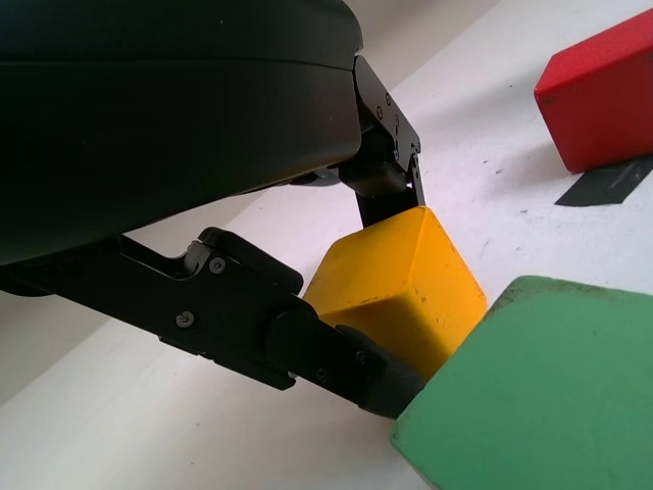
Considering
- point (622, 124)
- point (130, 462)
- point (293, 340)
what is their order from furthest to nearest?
point (130, 462)
point (622, 124)
point (293, 340)

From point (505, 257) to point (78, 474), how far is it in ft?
0.978

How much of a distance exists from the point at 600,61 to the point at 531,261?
83mm

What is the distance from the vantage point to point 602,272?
0.464ft

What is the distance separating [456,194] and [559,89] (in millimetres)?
83

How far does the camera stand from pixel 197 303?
8.0cm

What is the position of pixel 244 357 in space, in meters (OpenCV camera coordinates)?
(-0.017, 0.025, 0.087)

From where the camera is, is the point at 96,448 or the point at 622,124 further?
the point at 96,448

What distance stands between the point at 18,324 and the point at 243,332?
0.674 meters

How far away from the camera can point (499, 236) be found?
0.188 meters

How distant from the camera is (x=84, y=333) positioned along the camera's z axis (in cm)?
60.4

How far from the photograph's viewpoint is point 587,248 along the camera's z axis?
0.154 meters

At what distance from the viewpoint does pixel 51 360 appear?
0.599 m

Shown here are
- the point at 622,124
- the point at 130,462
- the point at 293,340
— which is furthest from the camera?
the point at 130,462

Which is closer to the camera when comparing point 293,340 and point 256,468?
point 293,340

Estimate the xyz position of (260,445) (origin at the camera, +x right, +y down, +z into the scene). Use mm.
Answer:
(-29, 91, 177)

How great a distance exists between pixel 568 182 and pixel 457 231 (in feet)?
0.183

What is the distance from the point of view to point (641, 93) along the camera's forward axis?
0.508 feet

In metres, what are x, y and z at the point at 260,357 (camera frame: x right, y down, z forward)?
(-0.014, 0.026, 0.089)

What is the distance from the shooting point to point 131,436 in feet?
0.850

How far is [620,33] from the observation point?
166 millimetres

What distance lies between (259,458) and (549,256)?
0.148 m

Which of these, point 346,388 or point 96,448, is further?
point 96,448
